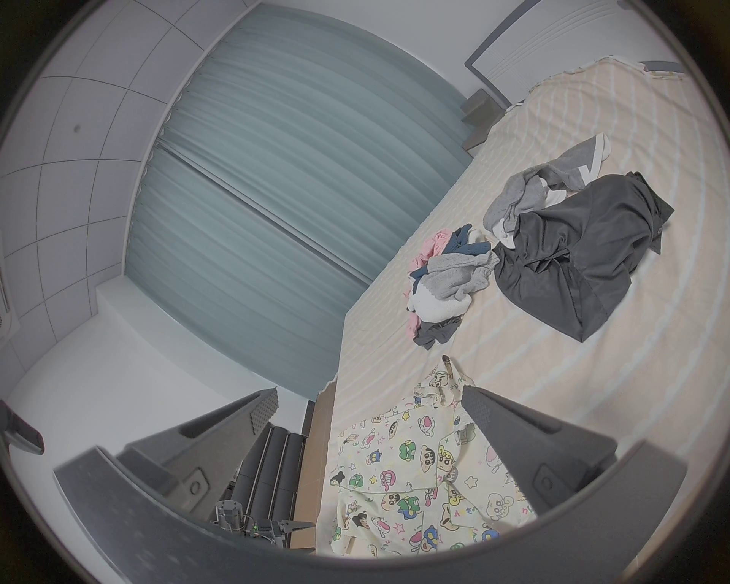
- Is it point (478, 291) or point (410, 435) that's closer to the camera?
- point (410, 435)
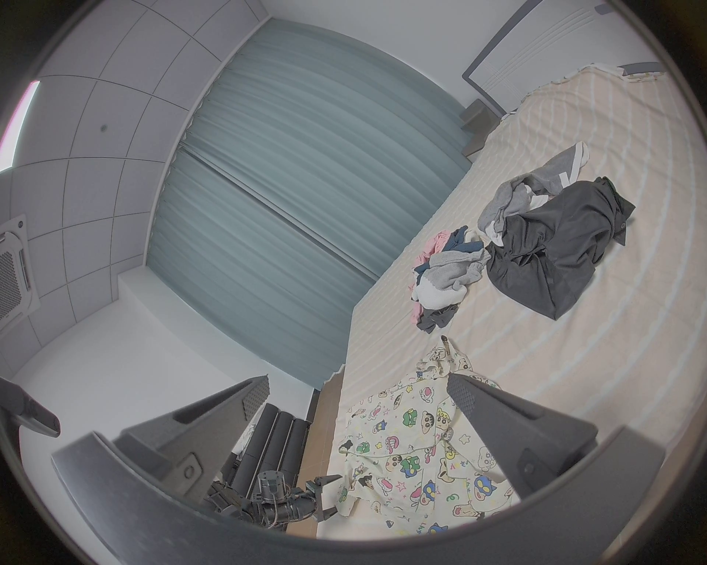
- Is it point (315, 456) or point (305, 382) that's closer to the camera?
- point (315, 456)
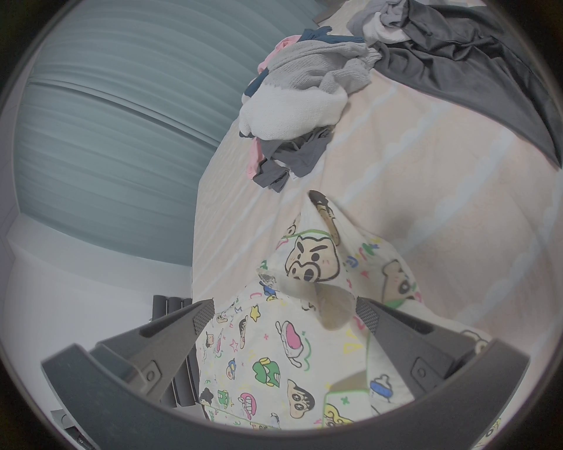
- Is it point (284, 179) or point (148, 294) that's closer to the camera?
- point (284, 179)
